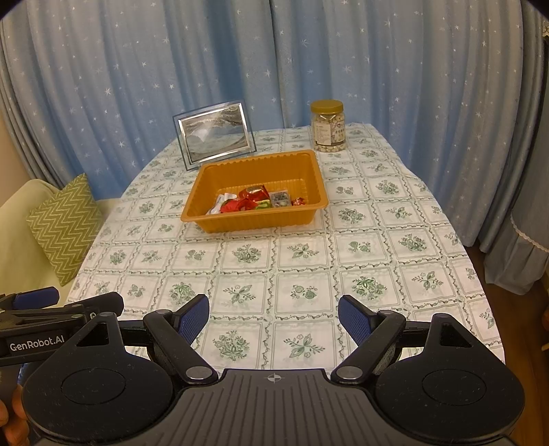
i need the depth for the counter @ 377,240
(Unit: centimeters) 43.1
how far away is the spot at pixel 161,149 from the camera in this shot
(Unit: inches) 39.6
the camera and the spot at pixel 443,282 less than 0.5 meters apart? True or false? True.
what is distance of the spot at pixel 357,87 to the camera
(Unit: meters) 0.775
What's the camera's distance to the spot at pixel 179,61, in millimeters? 743
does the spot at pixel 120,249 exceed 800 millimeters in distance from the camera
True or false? False.
